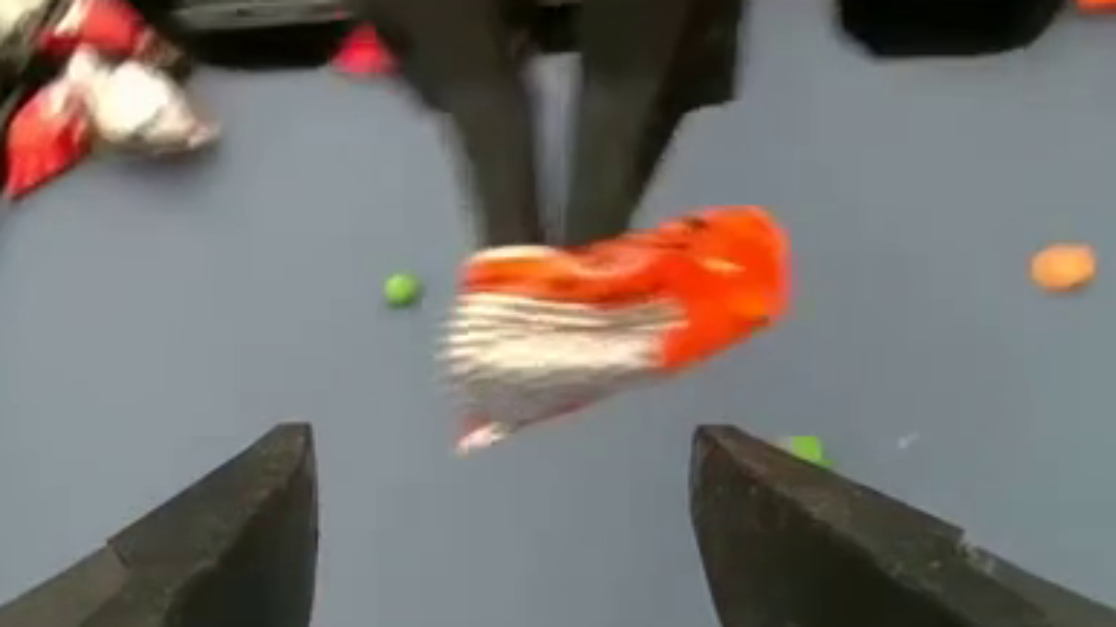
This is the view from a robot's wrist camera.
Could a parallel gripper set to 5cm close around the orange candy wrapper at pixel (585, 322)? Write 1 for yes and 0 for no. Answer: 1
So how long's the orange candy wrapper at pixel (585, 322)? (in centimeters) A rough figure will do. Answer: 5cm.
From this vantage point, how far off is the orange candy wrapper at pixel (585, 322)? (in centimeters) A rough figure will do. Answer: 13cm.
